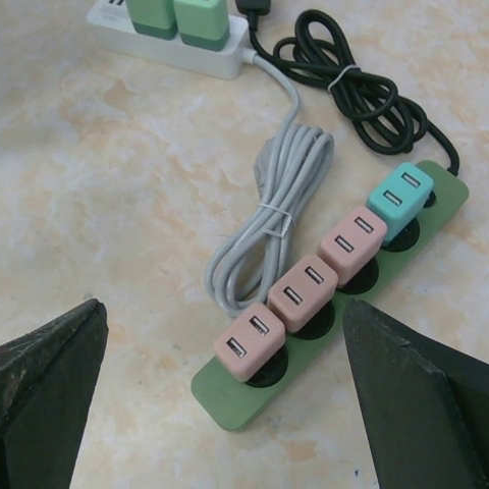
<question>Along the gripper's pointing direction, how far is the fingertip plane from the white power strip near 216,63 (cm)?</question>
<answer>31.2 centimetres</answer>
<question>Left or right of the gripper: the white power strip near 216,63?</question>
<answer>left</answer>
